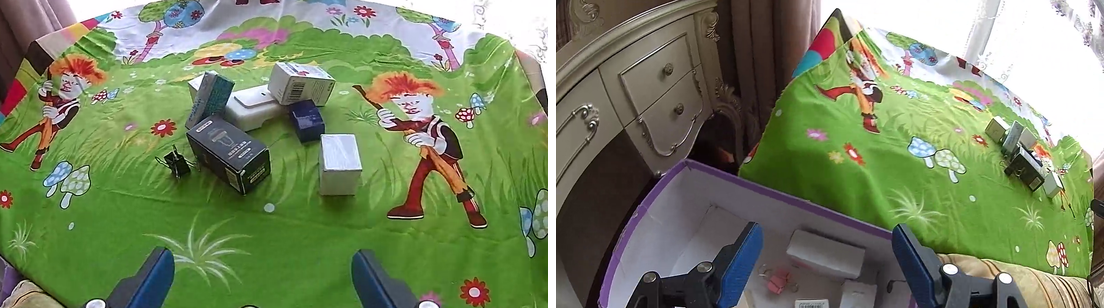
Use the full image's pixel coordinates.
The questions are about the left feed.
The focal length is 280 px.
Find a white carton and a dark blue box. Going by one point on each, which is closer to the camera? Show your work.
White carton: pixel (340, 164), depth ~ 23.9 cm
Dark blue box: pixel (307, 122), depth ~ 30.0 cm
Comparison: 23.9 < 30.0
Closer to the camera: white carton
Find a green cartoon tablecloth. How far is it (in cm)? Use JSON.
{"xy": [259, 228], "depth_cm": 25.2}
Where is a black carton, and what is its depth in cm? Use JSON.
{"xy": [229, 160], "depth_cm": 25.2}
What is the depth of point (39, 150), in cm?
36.1
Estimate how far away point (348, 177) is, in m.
0.243
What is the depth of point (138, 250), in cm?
24.7
